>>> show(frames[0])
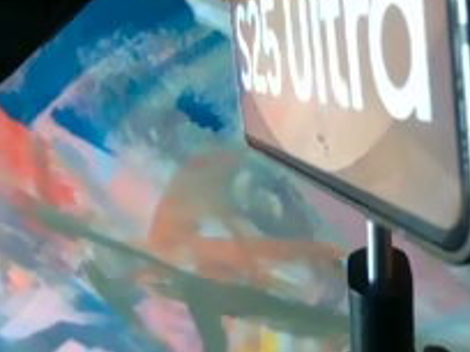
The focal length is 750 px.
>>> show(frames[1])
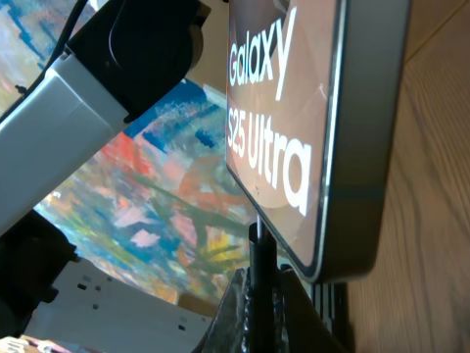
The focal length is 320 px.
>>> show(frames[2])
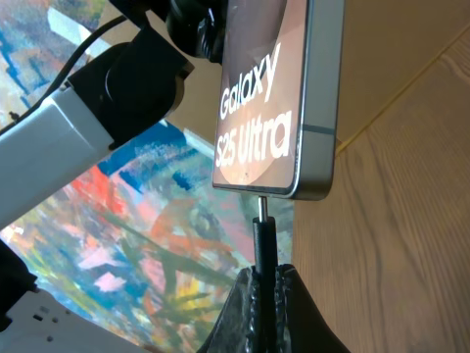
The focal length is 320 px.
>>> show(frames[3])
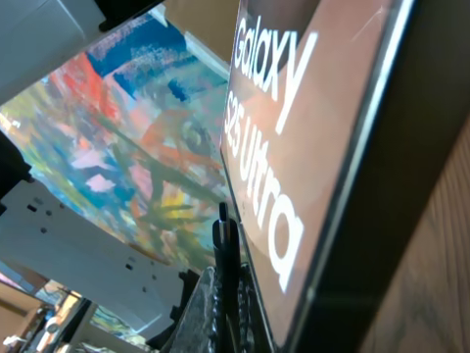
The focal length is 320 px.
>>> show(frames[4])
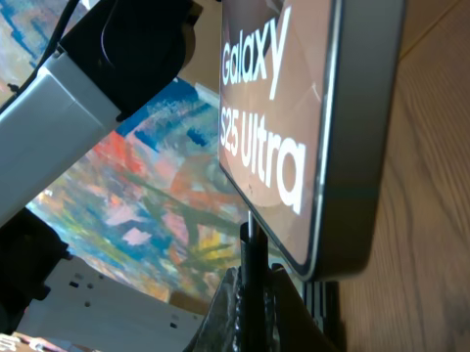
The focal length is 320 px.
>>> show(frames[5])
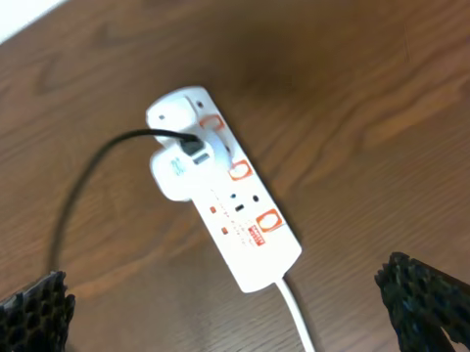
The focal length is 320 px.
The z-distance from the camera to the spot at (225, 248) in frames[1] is 1.270 m.
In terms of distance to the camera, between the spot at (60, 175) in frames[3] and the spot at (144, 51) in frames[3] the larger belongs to the spot at (60, 175) in frames[3].
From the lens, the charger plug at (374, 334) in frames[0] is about 0.088 m away.
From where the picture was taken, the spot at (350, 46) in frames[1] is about 0.035 m away.
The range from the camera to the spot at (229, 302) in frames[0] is 1.168 m.
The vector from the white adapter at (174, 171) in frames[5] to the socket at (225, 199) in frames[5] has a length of 0.055 m.
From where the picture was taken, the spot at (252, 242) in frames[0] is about 1.058 m away.
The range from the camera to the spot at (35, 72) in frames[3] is 0.196 m.
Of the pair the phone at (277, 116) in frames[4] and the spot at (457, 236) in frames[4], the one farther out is the spot at (457, 236) in frames[4].
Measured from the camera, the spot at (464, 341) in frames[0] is 1.098 m away.
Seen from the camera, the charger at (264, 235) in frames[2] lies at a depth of 0.090 m.
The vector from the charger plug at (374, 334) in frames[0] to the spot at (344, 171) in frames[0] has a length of 0.029 m.
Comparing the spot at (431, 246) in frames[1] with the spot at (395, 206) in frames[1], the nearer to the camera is the spot at (431, 246) in frames[1].
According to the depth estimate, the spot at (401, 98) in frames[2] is 0.625 m from the camera.
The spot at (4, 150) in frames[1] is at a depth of 0.222 m.
